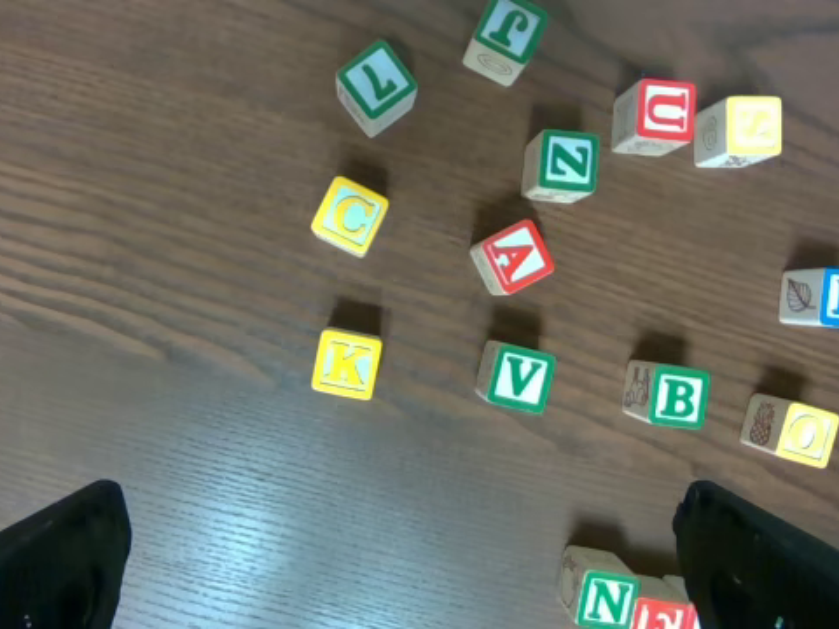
- Suppose the small wooden cube near (376, 84) was accidentally set down in the red-lettered cube near (656, 105)'s spot. To return it, should it go left or right in this view?
- Left.
- If you walked around to the far side and faced the camera, would the small wooden cube near (376, 84) be on your right or left relative to the red-lettered cube near (656, 105)?
- Right.
